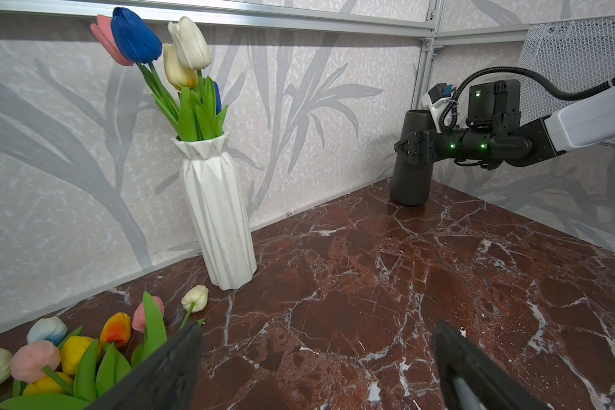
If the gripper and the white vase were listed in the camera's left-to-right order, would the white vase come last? no
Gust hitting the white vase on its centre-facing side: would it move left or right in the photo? left
